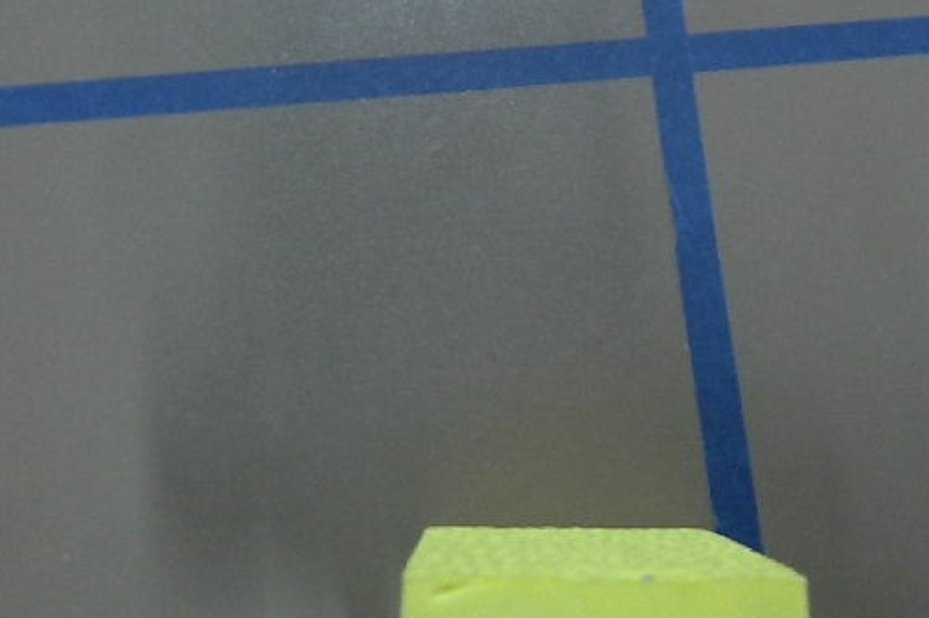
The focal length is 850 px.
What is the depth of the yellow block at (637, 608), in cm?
12.9
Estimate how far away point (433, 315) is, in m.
0.194
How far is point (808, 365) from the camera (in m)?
0.194
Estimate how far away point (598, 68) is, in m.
0.207
